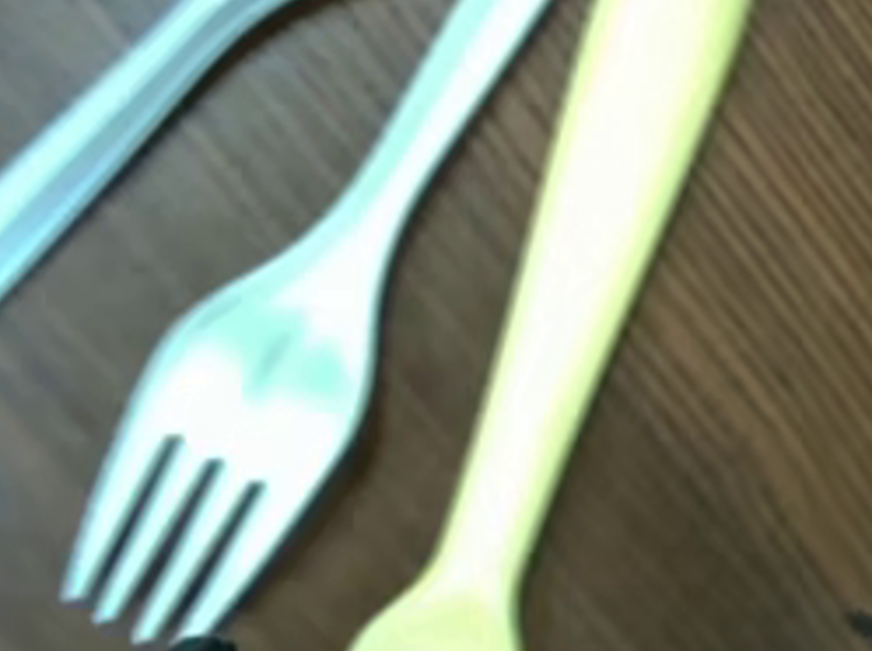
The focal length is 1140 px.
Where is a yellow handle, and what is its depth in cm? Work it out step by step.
Pixel: (660, 43)
Edges: (529, 234), (642, 272)
Size in pixels = √((642 − 529)² + (272 − 234)²) = 119 px
Physical size ≈ 1.8 cm
Depth = focal length × physical size / size in pixels = 1140 × 1.8 / 119 = 17.2 cm
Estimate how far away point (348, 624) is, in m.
0.167
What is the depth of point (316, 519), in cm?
16.6
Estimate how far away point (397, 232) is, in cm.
16.7
